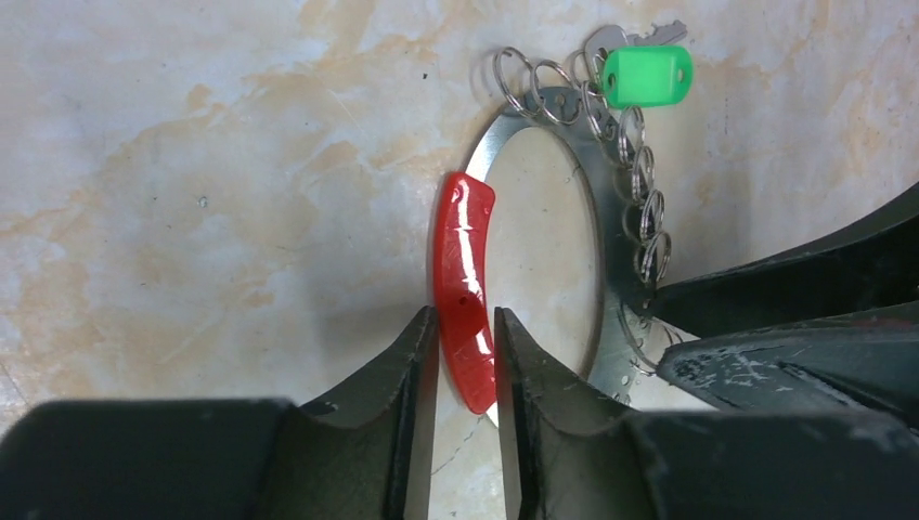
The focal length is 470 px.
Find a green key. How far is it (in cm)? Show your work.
Location: (646, 76)
Endpoints: (646, 47), (648, 107)
Size in the image = sqrt((648 - 646)**2 + (107 - 47)**2) = 60 px
Physical size ~ 2.1 cm
Depth = focal length * physical size / size in the image = 470 * 2.1 / 60 = 16.4 cm
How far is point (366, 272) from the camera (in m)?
0.142
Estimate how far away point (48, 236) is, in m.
0.107
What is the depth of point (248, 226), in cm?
12.6
